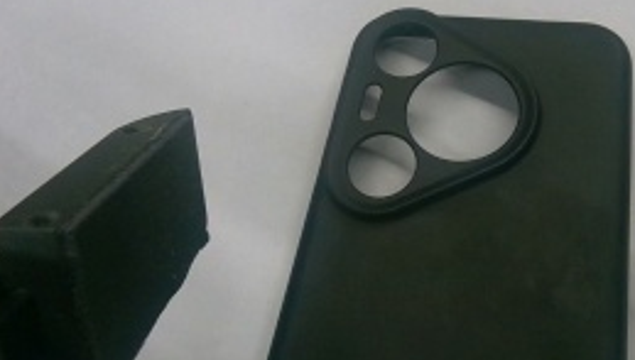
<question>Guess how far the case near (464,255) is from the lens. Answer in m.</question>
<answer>0.12 metres.</answer>
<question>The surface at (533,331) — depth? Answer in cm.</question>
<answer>11 centimetres.</answer>
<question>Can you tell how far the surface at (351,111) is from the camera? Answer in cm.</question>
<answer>14 centimetres.</answer>
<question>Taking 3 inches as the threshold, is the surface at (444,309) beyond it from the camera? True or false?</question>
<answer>True.</answer>
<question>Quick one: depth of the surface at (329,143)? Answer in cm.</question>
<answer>14 centimetres.</answer>
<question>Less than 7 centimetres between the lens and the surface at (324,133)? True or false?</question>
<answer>False.</answer>
